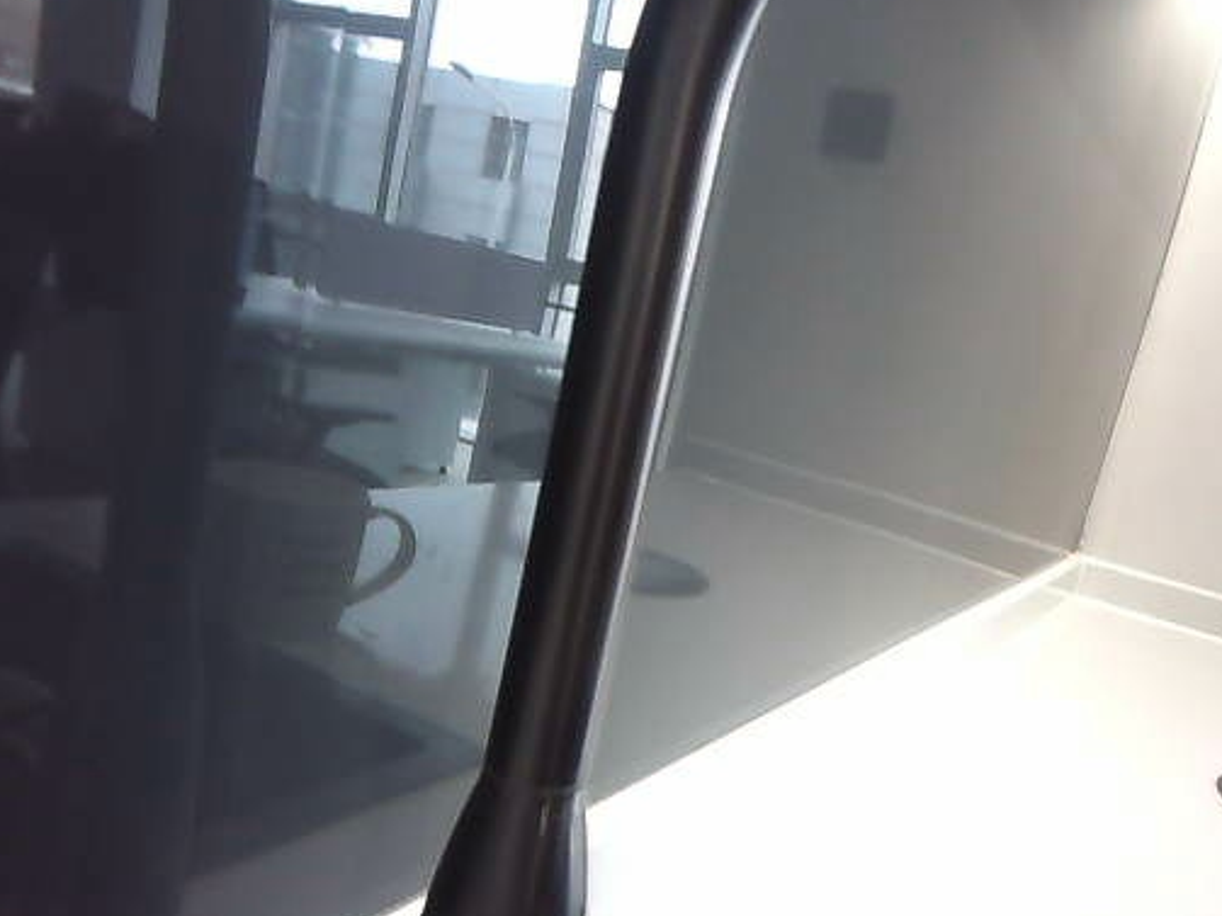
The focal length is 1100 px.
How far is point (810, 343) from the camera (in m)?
0.55
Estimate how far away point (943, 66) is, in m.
0.59
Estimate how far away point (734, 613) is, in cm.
55.3
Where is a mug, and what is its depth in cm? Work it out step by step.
Location: (283, 521)
Edge pixels: (302, 640), (315, 470)
Size in the image = √((315 − 302)² + (640 − 470)²) = 170 px
Actual size ≈ 4.6 cm
Depth = focal length × actual size ÷ size in the image = 1100 × 4.6 ÷ 170 = 29.8 cm
